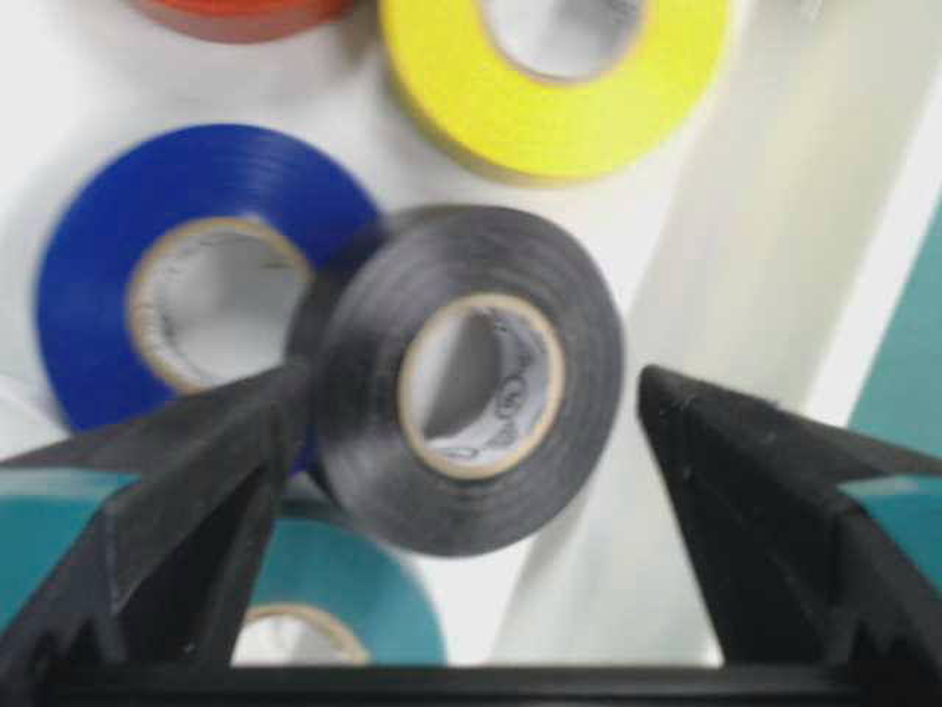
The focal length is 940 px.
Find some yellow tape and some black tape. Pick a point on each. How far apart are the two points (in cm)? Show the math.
Yellow tape: pixel (518, 121), depth ≈ 19.7 cm
Black tape: pixel (427, 258), depth ≈ 17.9 cm
Difference in the image plane ≈ 3.6 cm
Depth difference = 19.7 - 17.9 = 1.8 cm
Distance = √(difference in the image plane² + depth difference²) = √(3.6² + 1.8²) = 4.0 cm
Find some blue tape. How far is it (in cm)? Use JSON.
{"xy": [208, 170], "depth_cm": 19.1}
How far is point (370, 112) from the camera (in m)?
0.213
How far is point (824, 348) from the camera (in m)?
0.186
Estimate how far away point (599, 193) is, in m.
0.219
